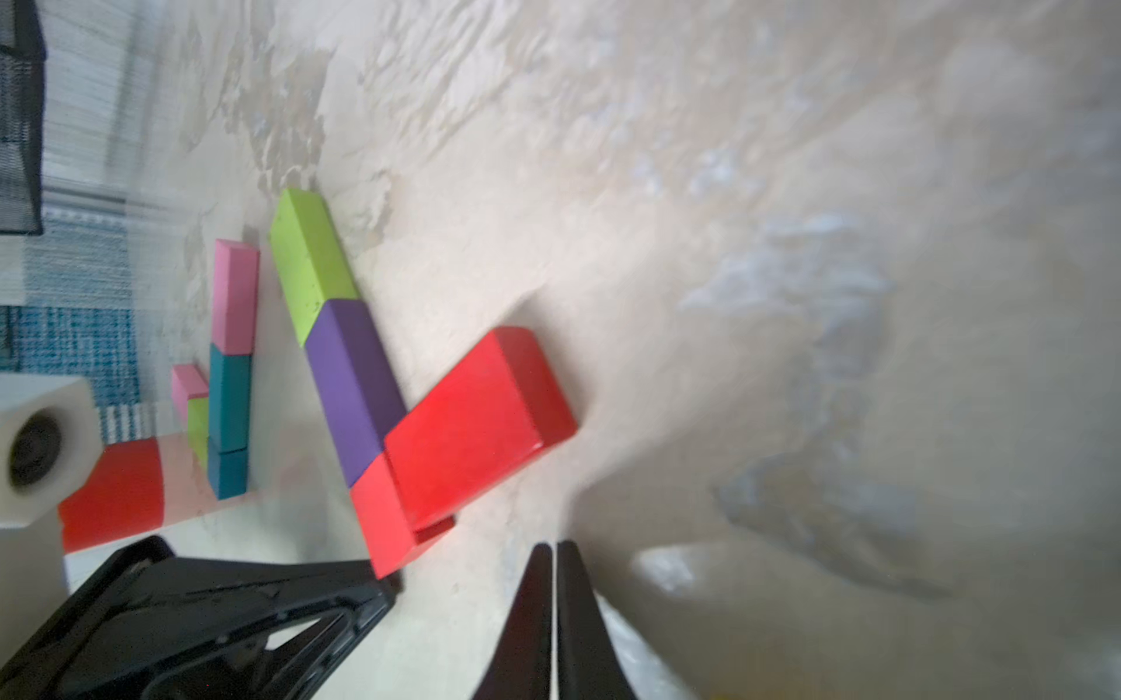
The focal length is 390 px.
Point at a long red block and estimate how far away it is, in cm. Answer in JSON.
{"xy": [492, 416], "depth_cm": 9.6}
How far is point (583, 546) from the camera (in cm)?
9.9
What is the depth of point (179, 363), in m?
0.385
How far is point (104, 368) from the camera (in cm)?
58.1
